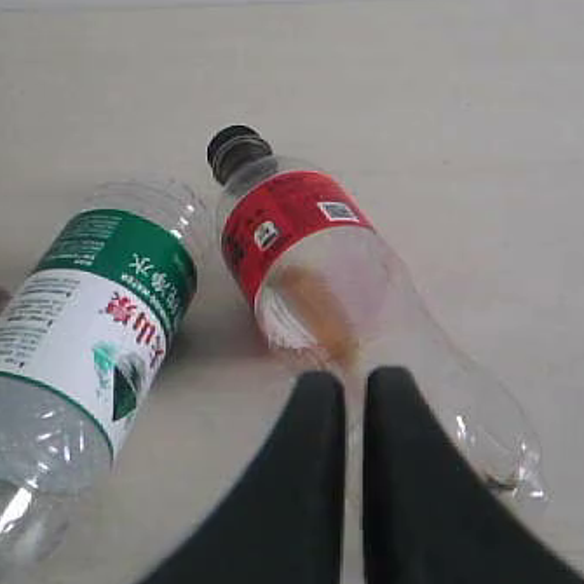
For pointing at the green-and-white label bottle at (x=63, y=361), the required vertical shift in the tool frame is down.
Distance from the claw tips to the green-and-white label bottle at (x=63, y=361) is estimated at 20.6 cm.
